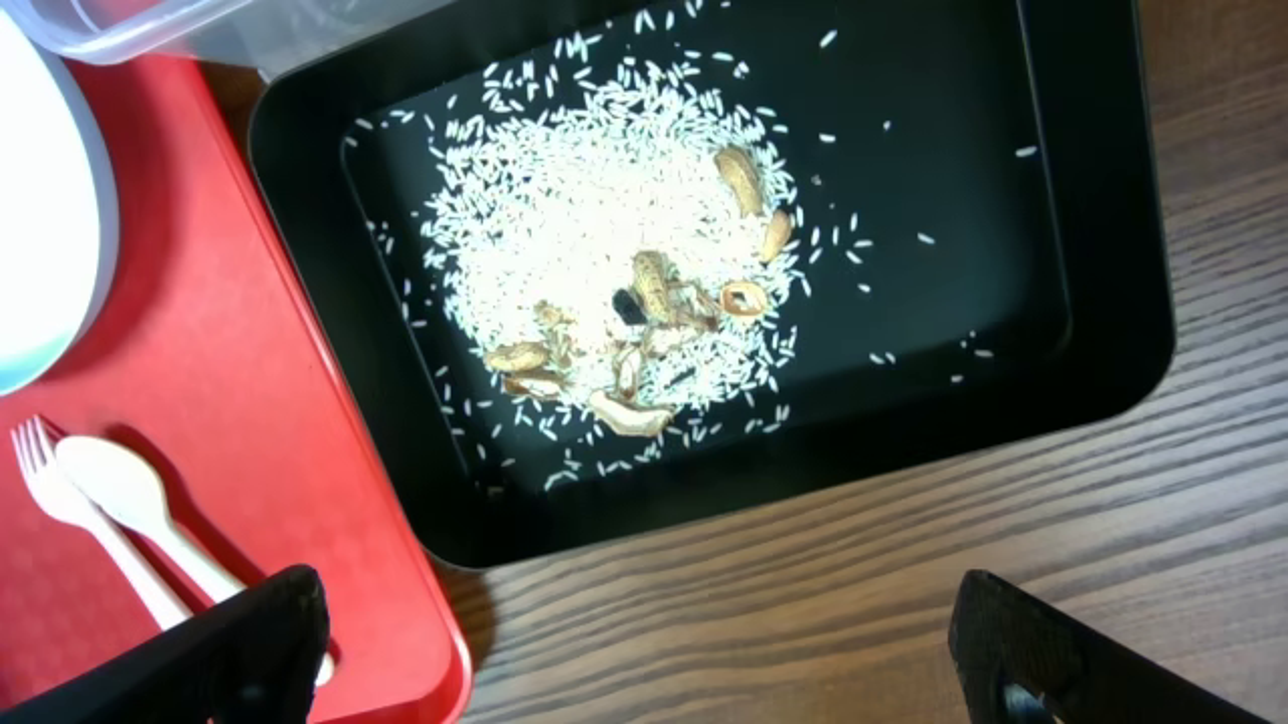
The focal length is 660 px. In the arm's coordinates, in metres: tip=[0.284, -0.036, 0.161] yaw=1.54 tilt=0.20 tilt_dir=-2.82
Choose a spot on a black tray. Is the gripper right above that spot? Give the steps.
Black tray: at (995, 77)
Spot straight below the gripper: (669, 348)
Error right in the picture ≈ 0.110 m
Error up in the picture ≈ 0.098 m
Picture right, in the arm's axes = (cos(yaw), sin(yaw)) = (cos(1.54), sin(1.54)) = (0.031, 1.000)
Picture up, in the arm's axes = (-sin(yaw), cos(yaw)) = (-1.000, 0.031)
Move = error right * picture right + error up * picture up = 0.110 * (0.031, 1.000) + 0.098 * (-1.000, 0.031) = (-0.095, 0.113) m
Goal = tip + move = (0.284, -0.036) + (-0.095, 0.113) = (0.189, 0.077) m
Distance to move = sqrt((-0.095)^2 + 0.113^2) = 0.148 m
Lined up (within 0.02 m)? 0.148 >= 0.02, so no
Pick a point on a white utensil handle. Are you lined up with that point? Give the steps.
White utensil handle: at (135, 570)
Spot straight below the gripper: (669, 348)
Error right in the picture ≈ -0.251 m
Error up in the picture ≈ -0.114 m
Picture right, in the arm's axes = (cos(yaw), sin(yaw)) = (cos(1.54), sin(1.54)) = (0.031, 1.000)
Picture up, in the arm's axes = (-sin(yaw), cos(yaw)) = (-1.000, 0.031)
Move = error right * picture right + error up * picture up = -0.251 * (0.031, 1.000) + (-0.114) * (-1.000, 0.031) = (0.106, -0.255) m
Goal = tip + move = (0.284, -0.036) + (0.106, -0.255) = (0.390, -0.291) m
Distance to move = sqrt(0.106^2 + (-0.255)^2) = 0.276 m
Lined up (within 0.02 m)? 0.276 >= 0.02, so no
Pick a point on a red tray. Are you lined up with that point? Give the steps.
Red tray: at (198, 379)
Spot straight below the gripper: (669, 348)
Error right in the picture ≈ -0.206 m
Error up in the picture ≈ -0.019 m
Picture right, in the arm's axes = (cos(yaw), sin(yaw)) = (cos(1.54), sin(1.54)) = (0.031, 1.000)
Picture up, in the arm's axes = (-sin(yaw), cos(yaw)) = (-1.000, 0.031)
Move = error right * picture right + error up * picture up = -0.206 * (0.031, 1.000) + (-0.019) * (-1.000, 0.031) = (0.013, -0.207) m
Goal = tip + move = (0.284, -0.036) + (0.013, -0.207) = (0.297, -0.243) m
Distance to move = sqrt(0.013^2 + (-0.207)^2) = 0.207 m
Lined up (within 0.02 m)? 0.207 >= 0.02, so no
